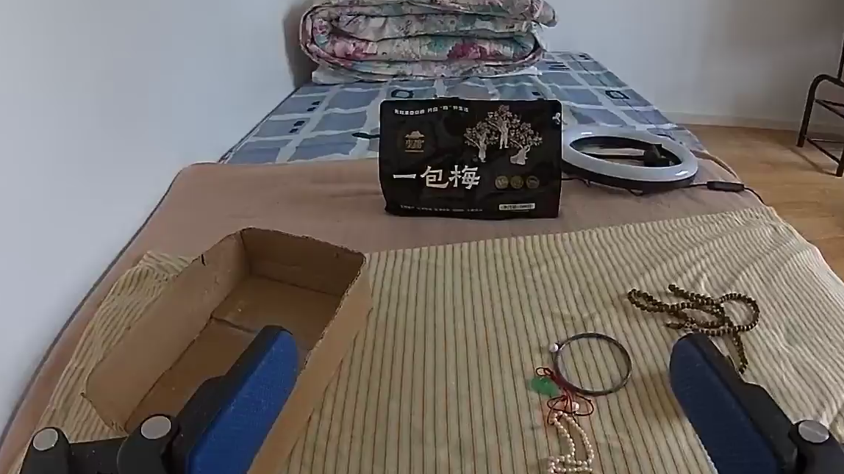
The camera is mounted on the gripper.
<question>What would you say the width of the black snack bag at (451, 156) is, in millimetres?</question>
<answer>Close to 151 mm.</answer>
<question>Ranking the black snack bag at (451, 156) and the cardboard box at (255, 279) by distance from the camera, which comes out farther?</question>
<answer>The black snack bag is the more distant one.</answer>
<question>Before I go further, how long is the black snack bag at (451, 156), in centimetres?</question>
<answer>23.3 cm, roughly.</answer>
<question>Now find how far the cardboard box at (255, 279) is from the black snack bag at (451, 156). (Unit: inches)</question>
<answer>Straight line: 11.2 in.</answer>
